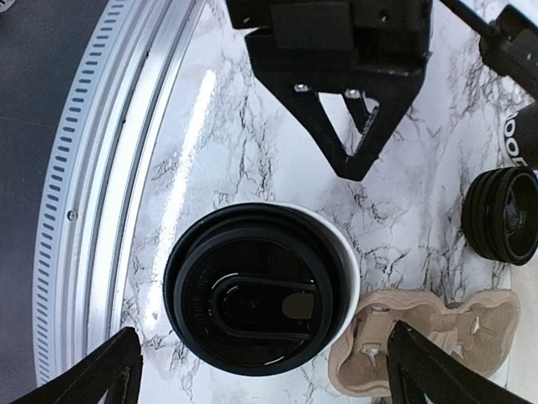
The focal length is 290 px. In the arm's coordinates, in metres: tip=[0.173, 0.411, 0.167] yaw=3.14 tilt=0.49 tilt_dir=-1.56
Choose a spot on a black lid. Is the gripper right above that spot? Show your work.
Black lid: at (255, 290)
Spot straight below the gripper: (265, 318)
Offset right in the image ≈ -0.004 m
Offset up in the image ≈ 0.013 m
Image right, in the arm's axes = (cos(yaw), sin(yaw)) = (cos(3.14), sin(3.14)) = (-1.000, 0.002)
Image up, in the arm's axes = (-sin(yaw), cos(yaw)) = (-0.002, -1.000)
Move = offset right × image right + offset up × image up = -0.004 × (-1.000, 0.002) + 0.013 × (-0.002, -1.000) = (0.004, -0.013) m
New position = tip + move = (0.173, 0.411) + (0.004, -0.013) = (0.177, 0.398) m
Distance to move = √(0.004² + (-0.013)²) = 0.014 m
Lined up (within 0.02 m)? 0.014 < 0.02, so yes
